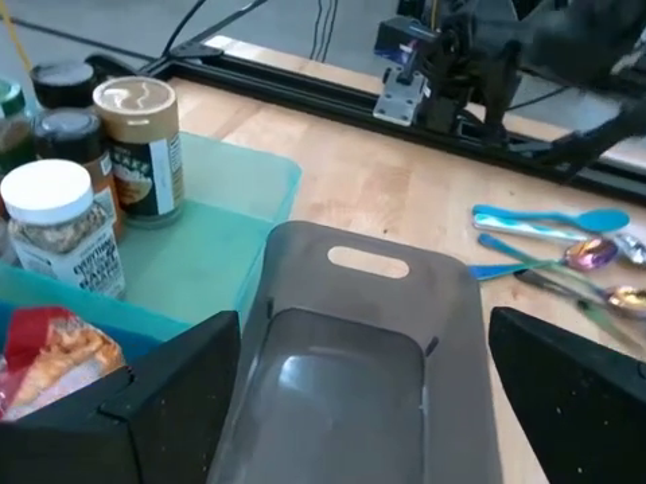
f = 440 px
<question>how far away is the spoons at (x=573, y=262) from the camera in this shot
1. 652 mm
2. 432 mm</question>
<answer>2</answer>
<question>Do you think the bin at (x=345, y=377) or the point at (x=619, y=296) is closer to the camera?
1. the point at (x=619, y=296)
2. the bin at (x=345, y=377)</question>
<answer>2</answer>
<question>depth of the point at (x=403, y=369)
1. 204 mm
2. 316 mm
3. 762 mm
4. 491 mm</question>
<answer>2</answer>
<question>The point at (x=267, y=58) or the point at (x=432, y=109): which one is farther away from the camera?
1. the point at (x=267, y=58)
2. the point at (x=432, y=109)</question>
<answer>1</answer>
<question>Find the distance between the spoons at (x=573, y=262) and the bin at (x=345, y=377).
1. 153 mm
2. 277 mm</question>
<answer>2</answer>
